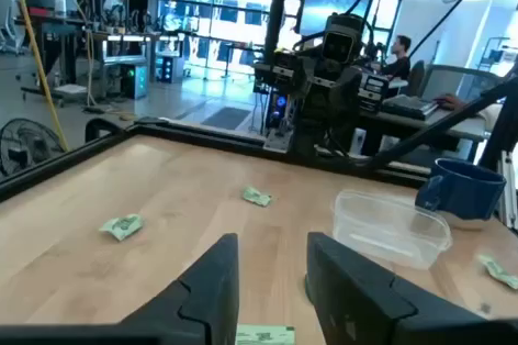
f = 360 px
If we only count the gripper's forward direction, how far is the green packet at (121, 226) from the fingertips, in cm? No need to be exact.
Approx. 28cm

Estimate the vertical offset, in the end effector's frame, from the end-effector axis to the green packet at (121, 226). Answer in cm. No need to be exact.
14cm down

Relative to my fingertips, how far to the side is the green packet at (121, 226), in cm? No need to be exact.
15cm left

